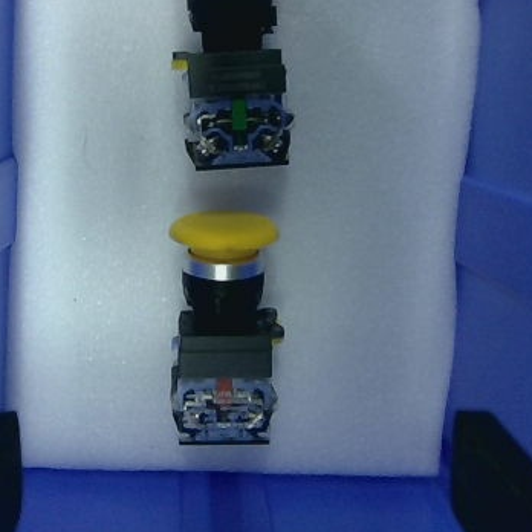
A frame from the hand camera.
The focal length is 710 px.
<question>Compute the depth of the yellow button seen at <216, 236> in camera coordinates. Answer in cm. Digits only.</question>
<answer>24.2</answer>
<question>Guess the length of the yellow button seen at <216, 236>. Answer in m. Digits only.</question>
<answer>0.036</answer>
